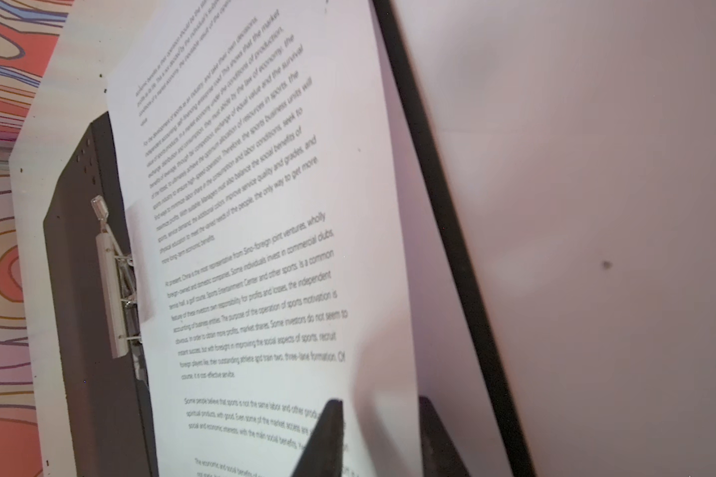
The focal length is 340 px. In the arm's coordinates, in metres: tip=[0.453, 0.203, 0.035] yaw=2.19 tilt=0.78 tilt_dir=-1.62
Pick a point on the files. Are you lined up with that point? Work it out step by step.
Files: pixel (249, 135)
Spot straight below the gripper: (397, 396)
Gap right in the picture: about -0.071 m
Gap up in the picture: about 0.086 m
Picture right, in the arm's axes = (cos(yaw), sin(yaw)) = (cos(2.19), sin(2.19)) = (-0.580, 0.814)
Picture up, in the arm's axes = (-sin(yaw), cos(yaw)) = (-0.814, -0.580)
Move = gap right * picture right + gap up * picture up = -0.071 * (-0.580, 0.814) + 0.086 * (-0.814, -0.580) = (-0.029, -0.108) m
Goal = tip + move = (0.453, 0.203) + (-0.029, -0.108) = (0.424, 0.095) m
Length of the move = sqrt((-0.029)^2 + (-0.108)^2) = 0.112 m
Lined up (within 0.02 m)? 0.112 >= 0.02, so no
